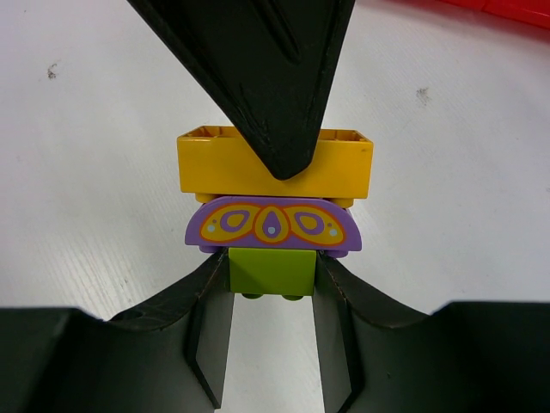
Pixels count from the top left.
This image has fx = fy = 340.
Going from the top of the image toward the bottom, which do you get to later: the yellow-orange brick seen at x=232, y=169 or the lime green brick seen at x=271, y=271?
the lime green brick

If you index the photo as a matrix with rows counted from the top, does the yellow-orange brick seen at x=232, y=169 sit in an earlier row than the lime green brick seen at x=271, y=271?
yes

